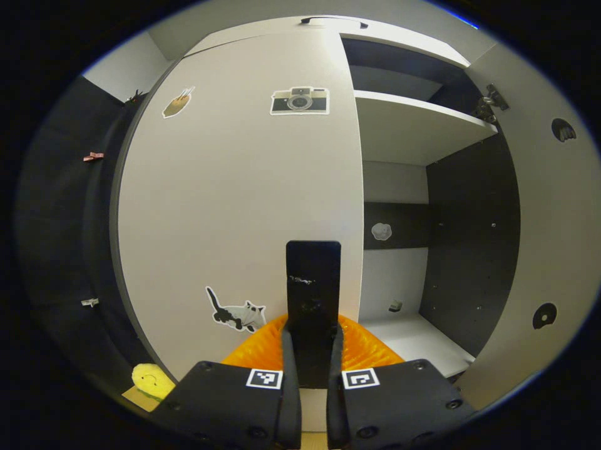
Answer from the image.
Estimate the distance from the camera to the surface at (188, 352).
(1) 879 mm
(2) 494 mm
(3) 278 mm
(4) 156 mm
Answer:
4
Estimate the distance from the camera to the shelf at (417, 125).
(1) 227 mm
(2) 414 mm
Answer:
1
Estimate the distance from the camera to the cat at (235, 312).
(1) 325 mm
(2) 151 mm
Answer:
2
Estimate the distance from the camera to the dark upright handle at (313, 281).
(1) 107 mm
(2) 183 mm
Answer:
1
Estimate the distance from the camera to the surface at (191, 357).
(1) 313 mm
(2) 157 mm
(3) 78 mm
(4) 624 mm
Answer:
2
